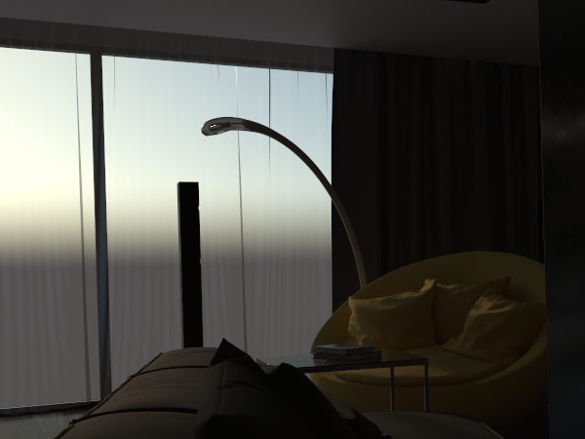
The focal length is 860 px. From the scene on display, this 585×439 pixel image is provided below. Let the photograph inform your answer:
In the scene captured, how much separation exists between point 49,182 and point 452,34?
2.89m

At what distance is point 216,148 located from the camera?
6.52m

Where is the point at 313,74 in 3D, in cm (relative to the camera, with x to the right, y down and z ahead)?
(17, -112, 679)

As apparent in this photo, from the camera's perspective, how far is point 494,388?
13.3ft

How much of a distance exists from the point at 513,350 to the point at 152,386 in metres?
2.77

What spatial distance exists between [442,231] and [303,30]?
73.7 inches

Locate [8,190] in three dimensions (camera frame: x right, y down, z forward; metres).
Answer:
(-1.83, -0.18, 6.04)

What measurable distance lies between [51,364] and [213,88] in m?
2.25

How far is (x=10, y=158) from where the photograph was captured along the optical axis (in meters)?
6.05

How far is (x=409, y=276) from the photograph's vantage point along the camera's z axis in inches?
209

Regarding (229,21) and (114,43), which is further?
(114,43)

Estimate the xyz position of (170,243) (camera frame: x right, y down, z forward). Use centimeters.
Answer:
(-86, 18, 640)

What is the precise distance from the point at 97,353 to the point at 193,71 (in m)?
2.11

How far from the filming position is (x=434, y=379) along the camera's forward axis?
417cm

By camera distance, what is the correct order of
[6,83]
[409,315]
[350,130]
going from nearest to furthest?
[409,315] < [6,83] < [350,130]

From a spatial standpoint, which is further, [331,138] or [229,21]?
[331,138]

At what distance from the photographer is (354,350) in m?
3.40

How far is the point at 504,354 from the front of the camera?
14.1 feet

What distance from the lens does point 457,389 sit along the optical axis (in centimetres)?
411

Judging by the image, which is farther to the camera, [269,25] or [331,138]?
[331,138]

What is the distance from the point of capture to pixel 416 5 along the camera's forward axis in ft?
17.2

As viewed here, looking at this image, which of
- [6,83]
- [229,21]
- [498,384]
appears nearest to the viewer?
[498,384]

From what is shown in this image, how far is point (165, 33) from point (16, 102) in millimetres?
1114
